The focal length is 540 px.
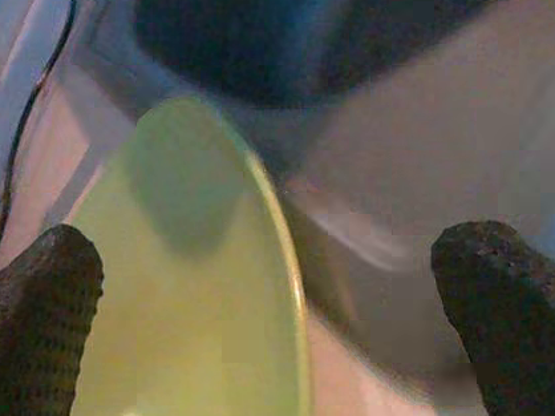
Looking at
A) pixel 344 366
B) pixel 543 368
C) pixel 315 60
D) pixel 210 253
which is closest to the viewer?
pixel 543 368

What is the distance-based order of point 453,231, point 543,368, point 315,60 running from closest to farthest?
point 543,368 < point 453,231 < point 315,60

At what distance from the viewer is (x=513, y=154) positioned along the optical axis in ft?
0.40

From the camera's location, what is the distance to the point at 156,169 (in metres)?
0.21

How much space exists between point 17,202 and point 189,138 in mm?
279

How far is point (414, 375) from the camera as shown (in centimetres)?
11.6

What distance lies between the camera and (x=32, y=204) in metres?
0.38

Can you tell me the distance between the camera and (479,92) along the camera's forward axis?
0.13 metres

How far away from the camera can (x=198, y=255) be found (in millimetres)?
178

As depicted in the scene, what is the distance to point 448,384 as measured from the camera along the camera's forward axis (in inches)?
4.38

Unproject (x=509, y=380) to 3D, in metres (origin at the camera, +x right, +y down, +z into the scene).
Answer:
(0.033, 0.025, 0.079)

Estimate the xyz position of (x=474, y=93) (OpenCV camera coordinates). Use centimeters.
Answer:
(4.7, -2.7, 13.4)

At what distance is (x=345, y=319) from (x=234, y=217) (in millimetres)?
50

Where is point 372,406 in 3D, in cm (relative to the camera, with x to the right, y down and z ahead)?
(2.1, 4.4, 12.1)

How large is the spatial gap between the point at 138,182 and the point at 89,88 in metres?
0.18

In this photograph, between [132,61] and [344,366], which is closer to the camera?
[344,366]

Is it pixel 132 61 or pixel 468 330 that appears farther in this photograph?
pixel 132 61

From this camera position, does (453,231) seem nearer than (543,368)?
No

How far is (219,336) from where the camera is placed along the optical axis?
0.515 feet

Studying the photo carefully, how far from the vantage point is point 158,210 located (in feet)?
0.69

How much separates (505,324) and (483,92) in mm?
70

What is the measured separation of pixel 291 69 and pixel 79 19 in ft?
0.61
